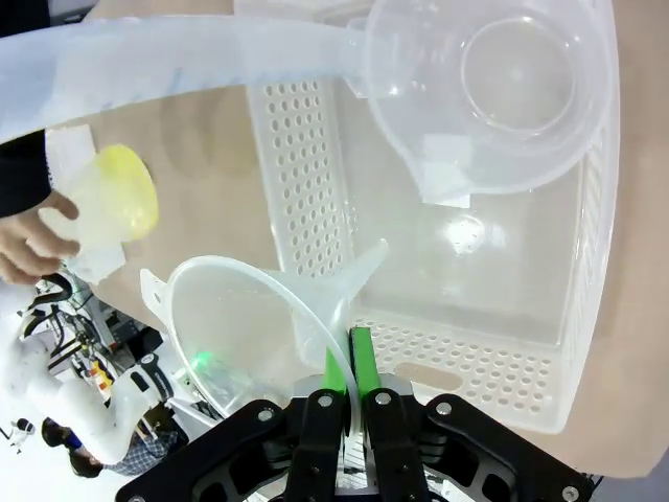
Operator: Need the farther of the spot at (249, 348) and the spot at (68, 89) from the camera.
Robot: the spot at (249, 348)
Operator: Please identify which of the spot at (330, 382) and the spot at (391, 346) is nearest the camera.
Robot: the spot at (330, 382)
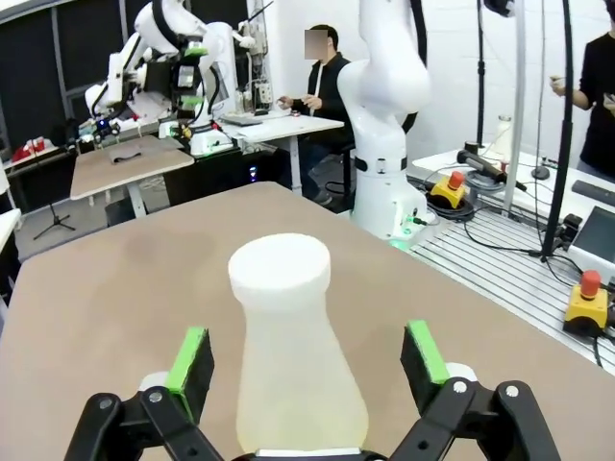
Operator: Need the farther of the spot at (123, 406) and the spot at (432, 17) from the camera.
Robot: the spot at (432, 17)
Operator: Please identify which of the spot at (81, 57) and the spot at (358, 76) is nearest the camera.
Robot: the spot at (358, 76)
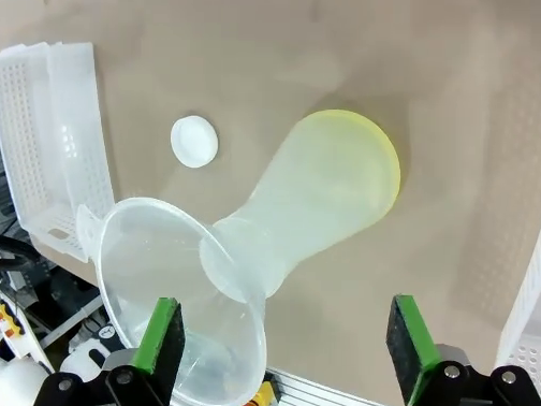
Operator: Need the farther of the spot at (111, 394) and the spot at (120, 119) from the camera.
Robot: the spot at (120, 119)
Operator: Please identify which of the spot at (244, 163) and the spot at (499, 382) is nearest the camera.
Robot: the spot at (499, 382)
